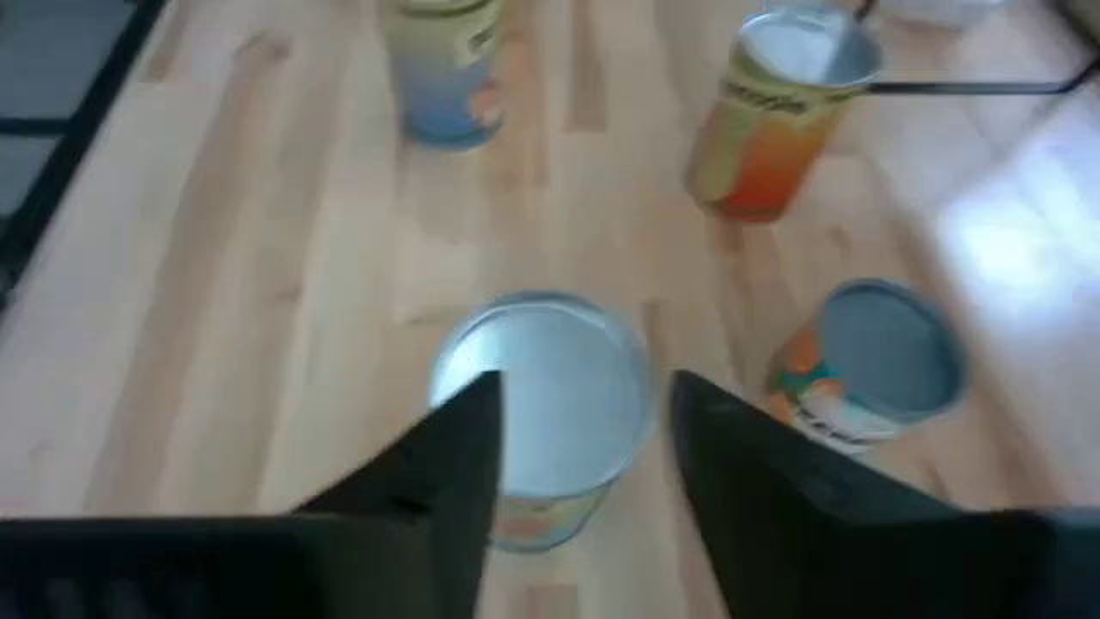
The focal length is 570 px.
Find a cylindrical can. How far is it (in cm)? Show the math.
Position in the image: (803, 57)
Edge pixels: (724, 76), (824, 143)
Size in pixels = √((824 - 724)² + (143 - 76)²) = 120 px
Physical size ≈ 6.0 cm
Depth = focal length · physical size / size in pixels = 570 · 6.0 / 120 = 28.5 cm
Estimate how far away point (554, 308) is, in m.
0.179
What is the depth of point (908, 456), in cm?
26.3
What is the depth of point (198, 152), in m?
0.335
